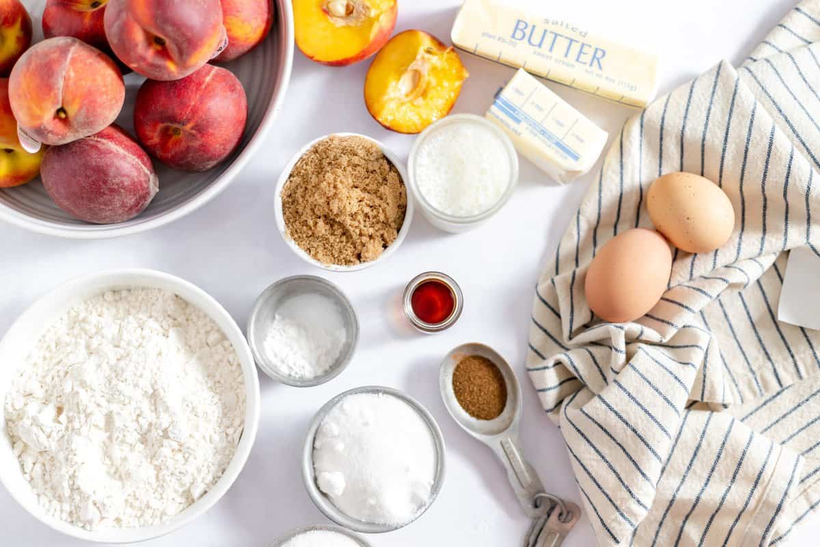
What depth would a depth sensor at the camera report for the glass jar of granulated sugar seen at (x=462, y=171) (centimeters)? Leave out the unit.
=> 61.4
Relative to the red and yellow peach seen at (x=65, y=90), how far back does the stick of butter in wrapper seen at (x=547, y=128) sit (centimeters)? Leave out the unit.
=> 9.3
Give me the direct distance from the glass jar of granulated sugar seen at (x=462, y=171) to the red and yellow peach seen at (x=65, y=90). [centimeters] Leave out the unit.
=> 22.4
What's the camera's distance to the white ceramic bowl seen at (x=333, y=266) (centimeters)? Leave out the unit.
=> 60.3
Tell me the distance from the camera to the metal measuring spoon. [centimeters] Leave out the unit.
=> 62.5
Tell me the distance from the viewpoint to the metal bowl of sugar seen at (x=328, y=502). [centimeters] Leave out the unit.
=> 60.1
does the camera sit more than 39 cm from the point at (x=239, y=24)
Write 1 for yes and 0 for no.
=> 1
